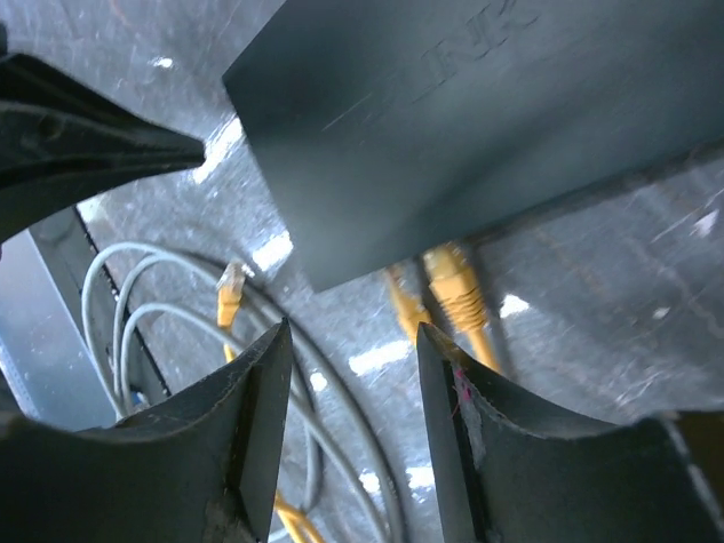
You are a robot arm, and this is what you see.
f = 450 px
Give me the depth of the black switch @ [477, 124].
12.8 centimeters

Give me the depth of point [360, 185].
15.8 centimeters

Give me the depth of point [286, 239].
22.8 centimeters

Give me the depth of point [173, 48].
24.0 centimeters

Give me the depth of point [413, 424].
21.2 centimeters

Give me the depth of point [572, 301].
15.1 centimeters

